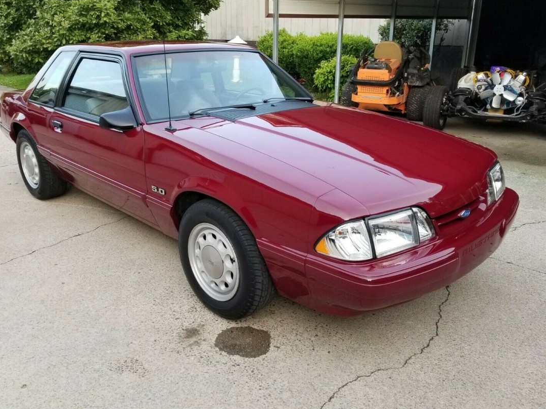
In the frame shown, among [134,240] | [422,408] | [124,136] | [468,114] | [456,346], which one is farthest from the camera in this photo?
[468,114]

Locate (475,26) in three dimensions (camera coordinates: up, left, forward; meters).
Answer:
(4.45, -5.06, 12.50)

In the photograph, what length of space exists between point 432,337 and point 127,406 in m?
1.71

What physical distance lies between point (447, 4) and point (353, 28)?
136 inches

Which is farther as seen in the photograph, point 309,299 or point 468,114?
point 468,114

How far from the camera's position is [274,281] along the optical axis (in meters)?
2.68

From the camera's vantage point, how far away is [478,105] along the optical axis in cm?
795

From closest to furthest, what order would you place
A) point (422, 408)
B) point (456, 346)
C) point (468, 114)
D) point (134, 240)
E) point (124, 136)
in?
1. point (422, 408)
2. point (456, 346)
3. point (124, 136)
4. point (134, 240)
5. point (468, 114)

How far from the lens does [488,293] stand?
3348 millimetres

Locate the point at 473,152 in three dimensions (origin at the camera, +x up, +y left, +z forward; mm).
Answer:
(326, -1254, 3136)

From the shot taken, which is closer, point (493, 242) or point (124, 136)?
point (493, 242)

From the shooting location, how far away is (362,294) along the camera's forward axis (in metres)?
2.30

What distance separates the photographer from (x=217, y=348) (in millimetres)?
2792

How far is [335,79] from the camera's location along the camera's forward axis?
10.6m

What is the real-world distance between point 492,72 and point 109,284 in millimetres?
6878

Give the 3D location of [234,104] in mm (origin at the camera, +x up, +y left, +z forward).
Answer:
(744, 283, 3687)

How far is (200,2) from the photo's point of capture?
1163 cm

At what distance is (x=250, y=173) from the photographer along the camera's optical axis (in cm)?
263

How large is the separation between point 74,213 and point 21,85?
1091cm

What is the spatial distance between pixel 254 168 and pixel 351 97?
6.57 metres

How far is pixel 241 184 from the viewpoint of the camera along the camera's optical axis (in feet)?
8.68

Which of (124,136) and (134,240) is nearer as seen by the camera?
(124,136)

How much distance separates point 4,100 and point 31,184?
101cm
